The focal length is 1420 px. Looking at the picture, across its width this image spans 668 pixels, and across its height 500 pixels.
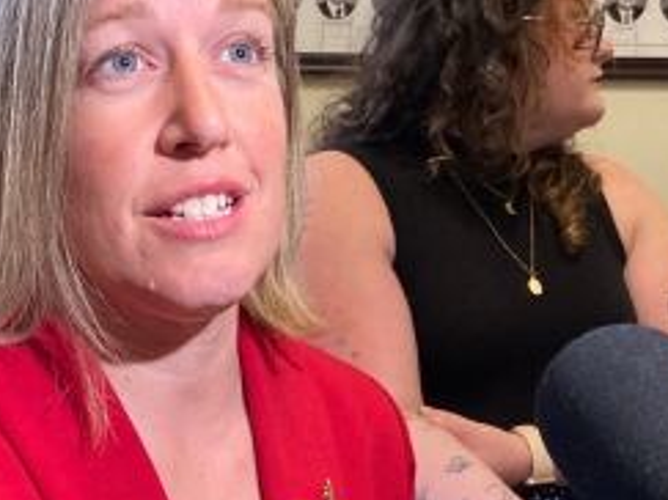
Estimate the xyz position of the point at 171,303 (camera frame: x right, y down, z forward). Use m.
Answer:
(-0.11, 0.04, 0.93)

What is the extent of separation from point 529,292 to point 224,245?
0.91 meters

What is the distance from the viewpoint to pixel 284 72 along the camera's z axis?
1063mm

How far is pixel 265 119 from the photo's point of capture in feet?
3.20

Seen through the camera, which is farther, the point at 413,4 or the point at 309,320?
the point at 413,4

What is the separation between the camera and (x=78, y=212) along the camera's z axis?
36.4 inches

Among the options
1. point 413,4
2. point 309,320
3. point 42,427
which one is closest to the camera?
point 42,427

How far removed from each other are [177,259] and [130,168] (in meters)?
0.07

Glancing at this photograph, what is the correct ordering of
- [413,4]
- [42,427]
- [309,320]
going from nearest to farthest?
[42,427] → [309,320] → [413,4]

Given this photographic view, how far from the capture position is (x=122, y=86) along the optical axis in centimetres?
92

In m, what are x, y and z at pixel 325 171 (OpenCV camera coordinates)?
(-0.01, -0.10, 1.76)

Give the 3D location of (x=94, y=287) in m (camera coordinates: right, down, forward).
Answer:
(-0.16, 0.03, 0.95)

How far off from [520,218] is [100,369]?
979 mm

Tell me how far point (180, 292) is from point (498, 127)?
0.99 metres

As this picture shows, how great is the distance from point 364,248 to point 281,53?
0.68 metres

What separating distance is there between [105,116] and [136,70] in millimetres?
40

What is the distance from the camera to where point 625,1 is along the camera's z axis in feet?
10.1

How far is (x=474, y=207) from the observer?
1.82 m

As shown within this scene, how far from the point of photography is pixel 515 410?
5.80 feet

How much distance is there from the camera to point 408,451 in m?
1.24

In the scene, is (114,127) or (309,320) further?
(309,320)

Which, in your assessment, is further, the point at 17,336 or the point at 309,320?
the point at 309,320

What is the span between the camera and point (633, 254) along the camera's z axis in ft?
6.36
